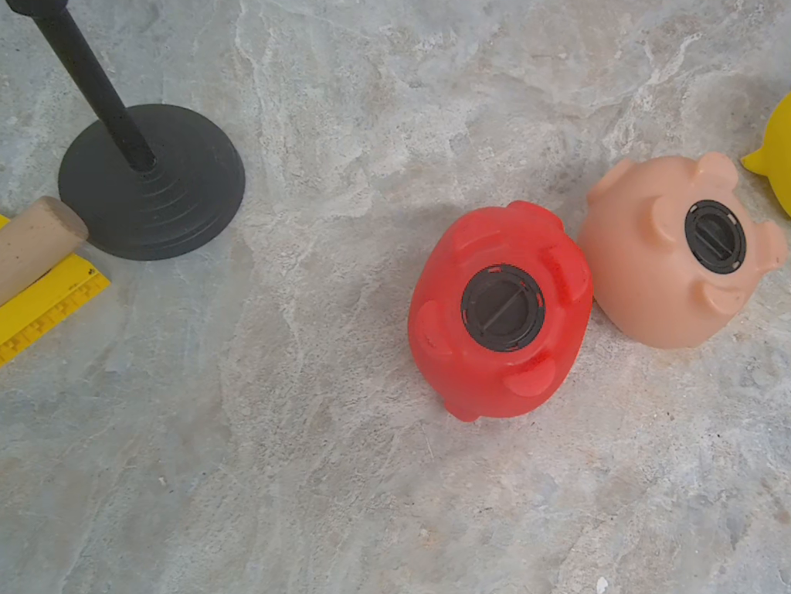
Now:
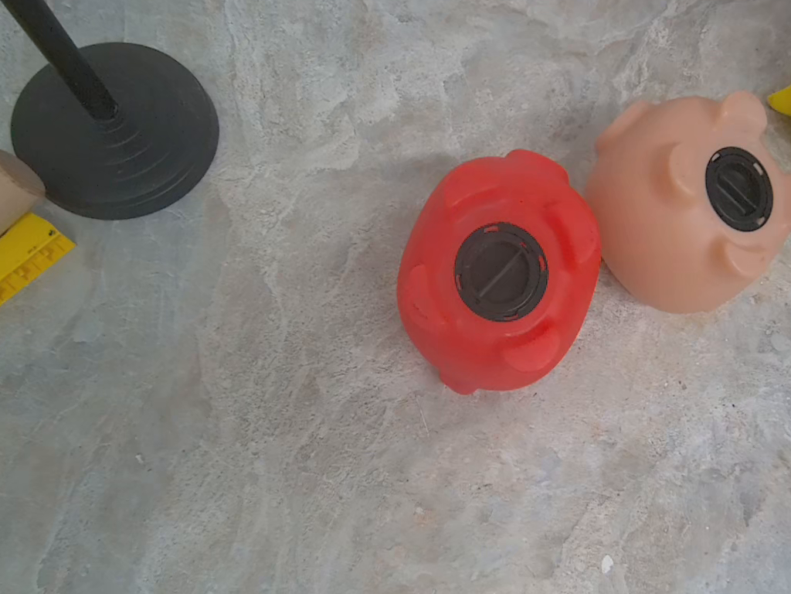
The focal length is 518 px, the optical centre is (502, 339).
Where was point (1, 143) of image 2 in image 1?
[49, 191]
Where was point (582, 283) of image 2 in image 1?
[576, 318]
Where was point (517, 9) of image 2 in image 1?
[516, 77]
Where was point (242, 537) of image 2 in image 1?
[256, 556]
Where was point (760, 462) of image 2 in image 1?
[745, 489]
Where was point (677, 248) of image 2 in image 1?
[661, 288]
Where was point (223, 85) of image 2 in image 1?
[250, 141]
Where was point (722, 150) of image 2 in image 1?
[699, 202]
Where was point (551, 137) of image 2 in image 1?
[546, 189]
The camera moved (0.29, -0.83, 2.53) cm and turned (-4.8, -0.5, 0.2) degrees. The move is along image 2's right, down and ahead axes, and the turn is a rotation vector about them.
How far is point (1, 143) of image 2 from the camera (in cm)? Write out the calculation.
Match in image 1: (49, 191)
Lens distortion: small, but non-square pixels can throw off triangulation
Depth ≈ 31.4 cm
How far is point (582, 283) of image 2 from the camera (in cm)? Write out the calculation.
Match in image 1: (576, 318)
Lens distortion: small
With the camera's turn undone = (576, 318) rotated by (4.8, 0.5, -0.2) degrees = (581, 274)
Disparity in y = 274 - 283 = -9 px, too small to triangulate
Depth ≈ 25.1 cm
